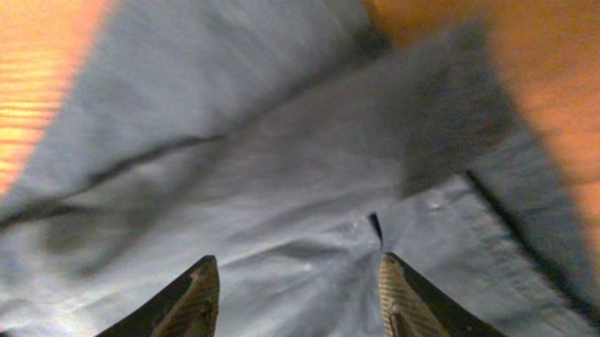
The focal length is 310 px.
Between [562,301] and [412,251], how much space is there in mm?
81

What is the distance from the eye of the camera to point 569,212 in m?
0.15

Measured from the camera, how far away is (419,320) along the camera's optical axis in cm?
6.7

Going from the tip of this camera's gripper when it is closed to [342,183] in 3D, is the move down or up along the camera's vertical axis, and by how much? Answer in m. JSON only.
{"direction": "up", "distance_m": 0.026}

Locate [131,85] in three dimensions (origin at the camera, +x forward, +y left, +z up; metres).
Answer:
(0.185, 0.101, 0.050)

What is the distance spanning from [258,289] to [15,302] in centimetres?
26.0

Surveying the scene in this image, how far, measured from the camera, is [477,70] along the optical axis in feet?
0.45

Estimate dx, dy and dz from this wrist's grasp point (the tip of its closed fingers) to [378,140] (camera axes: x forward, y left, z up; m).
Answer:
(0.064, -0.043, 0.049)

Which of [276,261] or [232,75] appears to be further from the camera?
[276,261]

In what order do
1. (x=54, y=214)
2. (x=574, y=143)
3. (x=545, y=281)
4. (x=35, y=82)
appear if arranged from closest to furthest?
(x=574, y=143) → (x=545, y=281) → (x=35, y=82) → (x=54, y=214)

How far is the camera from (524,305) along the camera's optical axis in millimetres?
169

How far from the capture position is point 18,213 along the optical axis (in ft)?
0.83

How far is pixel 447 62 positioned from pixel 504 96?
3.0 centimetres

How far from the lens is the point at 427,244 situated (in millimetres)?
171

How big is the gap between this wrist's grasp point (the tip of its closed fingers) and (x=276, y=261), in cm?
11.2

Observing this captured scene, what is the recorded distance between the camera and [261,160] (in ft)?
0.59

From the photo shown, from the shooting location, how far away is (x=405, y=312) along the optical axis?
0.247ft

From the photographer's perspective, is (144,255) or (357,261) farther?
(144,255)

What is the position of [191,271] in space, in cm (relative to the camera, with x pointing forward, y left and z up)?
(8.0, 2.8, -2.8)

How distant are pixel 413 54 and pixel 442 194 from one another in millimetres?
73

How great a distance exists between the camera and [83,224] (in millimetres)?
235

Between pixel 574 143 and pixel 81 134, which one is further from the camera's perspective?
pixel 81 134

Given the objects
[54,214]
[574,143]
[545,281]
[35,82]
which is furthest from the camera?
[54,214]

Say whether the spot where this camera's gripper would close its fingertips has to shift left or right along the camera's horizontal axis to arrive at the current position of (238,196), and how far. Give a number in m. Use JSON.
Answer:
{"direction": "left", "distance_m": 0.037}

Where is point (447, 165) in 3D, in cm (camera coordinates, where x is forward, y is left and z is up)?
(15.4, -7.7, 0.1)

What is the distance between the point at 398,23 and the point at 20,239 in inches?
13.18

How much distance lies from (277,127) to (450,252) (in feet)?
0.39
